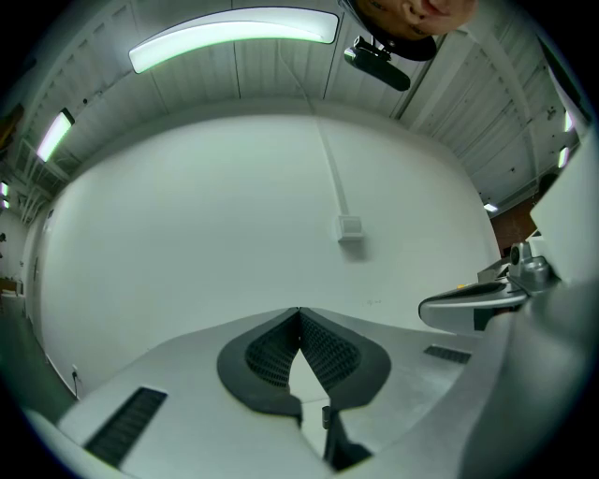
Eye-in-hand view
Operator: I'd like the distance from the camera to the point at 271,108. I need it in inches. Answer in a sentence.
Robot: In camera coordinates, the point at 271,108 has a depth of 30.6 in.
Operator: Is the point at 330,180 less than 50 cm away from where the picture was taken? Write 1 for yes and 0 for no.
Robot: 0
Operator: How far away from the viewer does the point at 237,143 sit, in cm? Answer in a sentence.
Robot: The z-distance from the camera to the point at 237,143 is 61.7 cm.
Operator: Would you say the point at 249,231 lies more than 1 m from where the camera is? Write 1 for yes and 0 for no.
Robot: 0
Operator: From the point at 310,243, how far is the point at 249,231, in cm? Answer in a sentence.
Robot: The segment joining the point at 310,243 and the point at 249,231 has a length of 21.5 cm.
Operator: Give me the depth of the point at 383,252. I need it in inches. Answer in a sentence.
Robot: In this image, the depth of the point at 383,252 is roughly 19.9 in.
